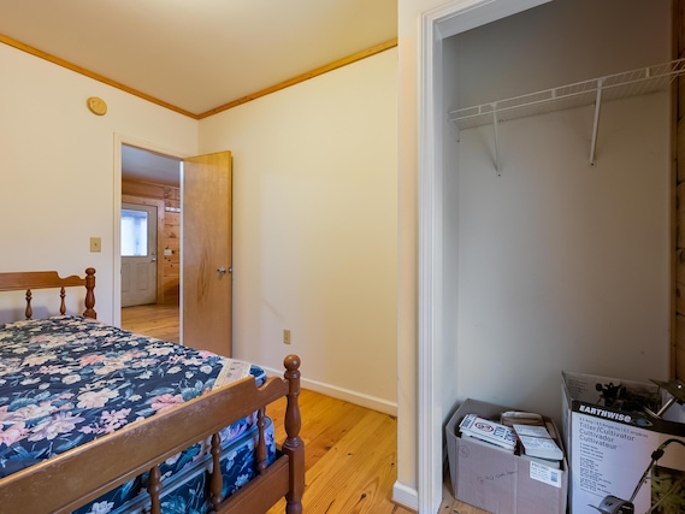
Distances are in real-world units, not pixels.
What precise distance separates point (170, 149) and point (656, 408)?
349 centimetres

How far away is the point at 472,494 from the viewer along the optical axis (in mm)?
1371

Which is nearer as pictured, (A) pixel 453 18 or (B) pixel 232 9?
(A) pixel 453 18

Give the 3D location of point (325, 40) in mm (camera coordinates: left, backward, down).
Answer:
(110, -2030, -1359)

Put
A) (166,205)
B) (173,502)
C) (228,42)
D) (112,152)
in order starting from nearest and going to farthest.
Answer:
(173,502)
(228,42)
(112,152)
(166,205)

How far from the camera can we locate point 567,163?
1.55 m

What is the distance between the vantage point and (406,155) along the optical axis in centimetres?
132

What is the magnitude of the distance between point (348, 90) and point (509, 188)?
126cm

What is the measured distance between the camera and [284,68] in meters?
2.31

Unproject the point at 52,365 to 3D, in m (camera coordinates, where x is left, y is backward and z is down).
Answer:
(1.10, -1.18, 0.41)

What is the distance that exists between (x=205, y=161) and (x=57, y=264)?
1.35m

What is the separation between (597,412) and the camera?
1.19m

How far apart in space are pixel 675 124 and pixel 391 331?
1613 millimetres

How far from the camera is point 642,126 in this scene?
1.42 meters

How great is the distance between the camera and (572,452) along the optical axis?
4.06ft

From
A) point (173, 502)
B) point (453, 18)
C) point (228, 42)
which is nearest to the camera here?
point (173, 502)

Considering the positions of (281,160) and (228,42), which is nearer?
(228,42)

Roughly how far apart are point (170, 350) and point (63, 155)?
1820mm

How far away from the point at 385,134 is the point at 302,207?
0.78 metres

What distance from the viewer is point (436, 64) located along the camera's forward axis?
1272 mm

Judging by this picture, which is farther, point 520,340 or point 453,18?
point 520,340

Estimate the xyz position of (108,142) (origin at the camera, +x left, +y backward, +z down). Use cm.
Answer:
(180, -241, -88)

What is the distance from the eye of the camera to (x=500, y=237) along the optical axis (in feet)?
5.53
